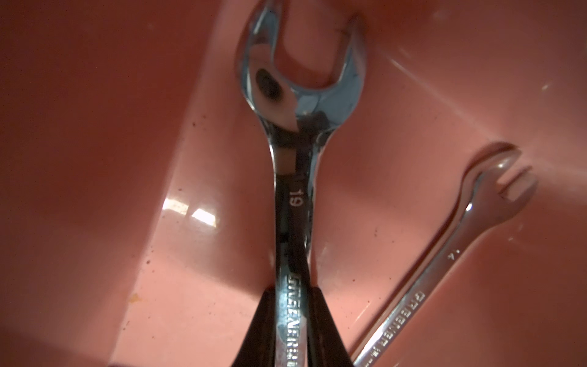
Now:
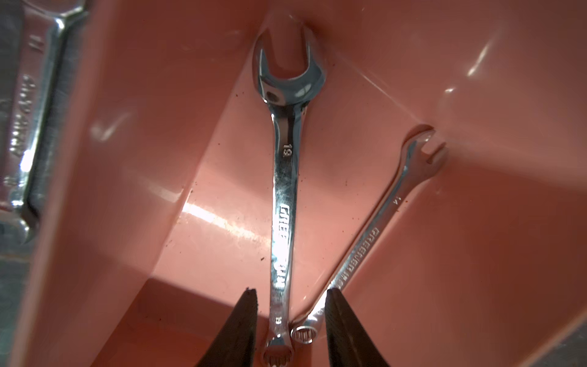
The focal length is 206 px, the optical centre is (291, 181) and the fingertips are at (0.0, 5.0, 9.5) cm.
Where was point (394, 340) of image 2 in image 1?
out of view
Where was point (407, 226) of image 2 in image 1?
[463, 285]
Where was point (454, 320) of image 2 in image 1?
out of view
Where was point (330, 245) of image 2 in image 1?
[351, 314]
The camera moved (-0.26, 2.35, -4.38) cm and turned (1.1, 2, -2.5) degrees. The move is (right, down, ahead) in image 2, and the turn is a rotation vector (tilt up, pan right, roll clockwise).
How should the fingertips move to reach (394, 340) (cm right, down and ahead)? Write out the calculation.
In image 1: out of view, so can't triangulate
Depth by eye: about 12.3 cm
Right of the camera: about 6.2 cm
Down from the camera: about 8.9 cm
From the fingertips = (right, down, depth) - fingertips = (6.2, 8.9, 12.3) - (0.0, 5.0, 9.5) = (6.2, 3.9, 2.8) cm
Would the fingertips close on that exact spot? no
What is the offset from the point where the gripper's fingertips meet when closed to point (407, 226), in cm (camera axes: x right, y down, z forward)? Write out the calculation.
In image 1: (463, 285)
Lens distortion: small
Corrected for the turn = (463, 285) rotated by (-1.1, -2, 2.5) degrees = (448, 294)
Disparity in y = 294 - 226 = 68 px
Pixels from centre = 294 - 181 = 113 px
Depth = (focal length * move down - pixels from centre * move ahead) / disparity = (206 * 2.35 - 113 * (-4.38)) / 68 = (484.1 - (-494.94)) / 68 = 979.04 / 68 = 14.4 cm
Right of the camera: about 8.1 cm
Down from the camera: about 2.9 cm
From the fingertips = (right, down, depth) - fingertips = (8.1, 2.9, 14.4) - (0.0, 5.0, 9.5) = (8.1, -2.1, 4.9) cm
Would the fingertips close on that exact spot? no
